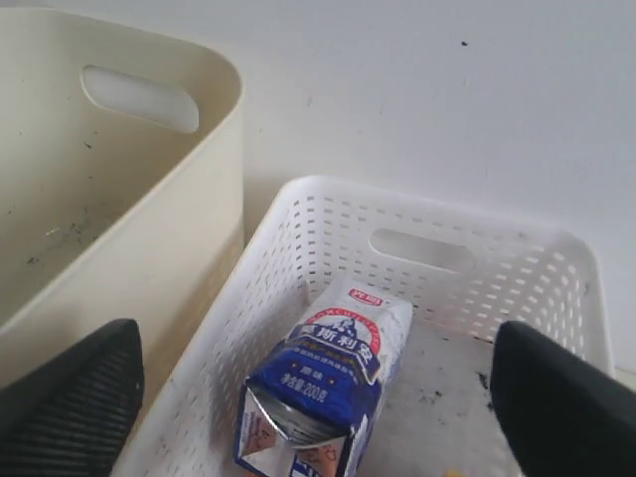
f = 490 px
> So how far away from us is the surface at (41, 166) in this picture in cm? Round it.
roughly 31 cm
> is the surface at (217, 440) behind the surface at (147, 199) depth-wise
Answer yes or no.
yes
> depth from camera for the surface at (268, 345)
Use cm. Round it.
roughly 26 cm
> Please determine how far apart the surface at (41, 166) and the surface at (217, 440) are. Use cm. Round it.
roughly 20 cm
> Estimate how far from the lens the surface at (492, 446) is. Use cm. Round it.
roughly 23 cm
> 50 cm — is the surface at (411, 225) closer than that to the camera? Answer yes or no.
yes
> Estimate the distance between the camera and the surface at (507, 41). Use cm. Round it.
roughly 19 cm
> I need the actual distance from the surface at (507, 41) to the surface at (411, 225), not the on-screen one. Use cm. Round it.
roughly 9 cm
